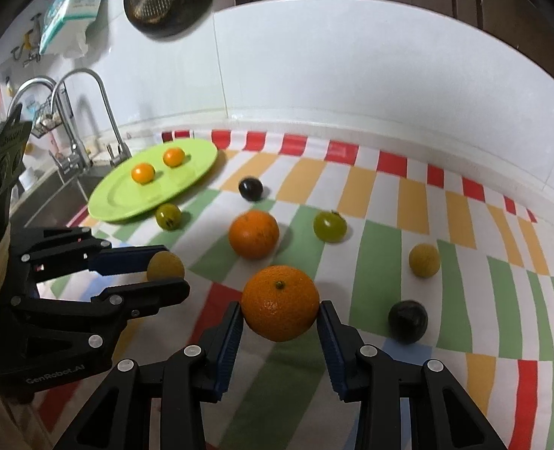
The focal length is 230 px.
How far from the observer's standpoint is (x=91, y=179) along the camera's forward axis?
0.452 m

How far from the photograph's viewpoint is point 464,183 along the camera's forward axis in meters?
0.253

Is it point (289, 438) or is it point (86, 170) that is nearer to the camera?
point (289, 438)

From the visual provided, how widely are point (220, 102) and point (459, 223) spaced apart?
40.7 cm

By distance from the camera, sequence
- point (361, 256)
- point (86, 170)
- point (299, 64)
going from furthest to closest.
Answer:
point (86, 170)
point (299, 64)
point (361, 256)

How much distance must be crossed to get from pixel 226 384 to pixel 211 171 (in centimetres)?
29.5

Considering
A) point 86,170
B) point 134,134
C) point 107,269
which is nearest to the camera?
point 107,269

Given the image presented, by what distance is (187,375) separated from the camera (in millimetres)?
60

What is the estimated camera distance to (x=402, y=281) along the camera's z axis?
0.166m

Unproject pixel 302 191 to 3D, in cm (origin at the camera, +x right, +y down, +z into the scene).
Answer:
(2.9, -3.8, 26.3)

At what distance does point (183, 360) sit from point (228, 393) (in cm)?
7.5

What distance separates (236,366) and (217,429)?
4.6 cm

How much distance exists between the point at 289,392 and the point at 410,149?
0.327 m

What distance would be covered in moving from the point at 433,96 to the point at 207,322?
0.372 meters

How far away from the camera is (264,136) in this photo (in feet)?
1.168

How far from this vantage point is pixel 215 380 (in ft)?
0.208

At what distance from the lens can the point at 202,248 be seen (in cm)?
21.0

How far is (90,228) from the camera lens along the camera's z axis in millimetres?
128

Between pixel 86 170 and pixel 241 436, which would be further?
pixel 86 170

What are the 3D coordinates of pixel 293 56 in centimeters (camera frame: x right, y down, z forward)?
(2.3, -24.5, 27.2)

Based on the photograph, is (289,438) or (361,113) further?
(361,113)

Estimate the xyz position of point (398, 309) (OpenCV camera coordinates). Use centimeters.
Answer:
(8.0, 5.4, 13.0)

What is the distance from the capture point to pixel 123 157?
0.400 meters
